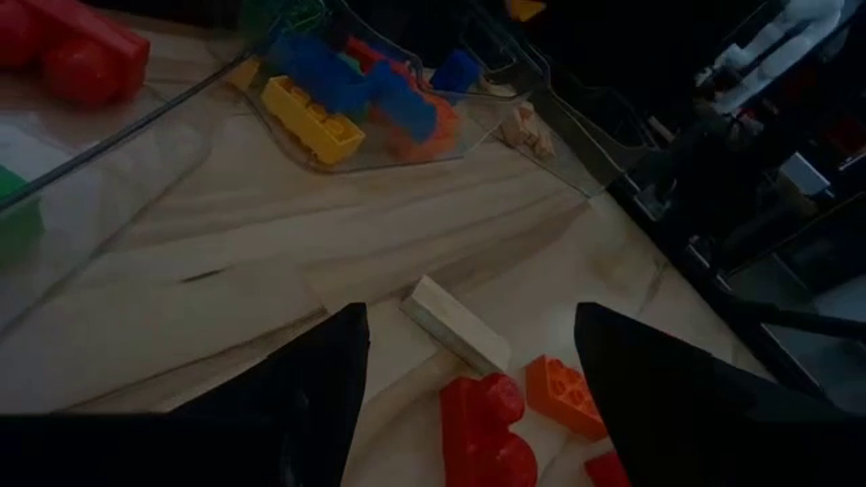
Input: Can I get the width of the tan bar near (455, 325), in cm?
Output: around 2.8 centimetres
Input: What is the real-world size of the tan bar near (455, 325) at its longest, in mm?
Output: around 80 millimetres
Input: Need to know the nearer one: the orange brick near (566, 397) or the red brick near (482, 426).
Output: the red brick
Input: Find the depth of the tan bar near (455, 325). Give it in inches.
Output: around 11.0 inches
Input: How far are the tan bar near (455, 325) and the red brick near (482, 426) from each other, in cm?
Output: around 6.9 centimetres
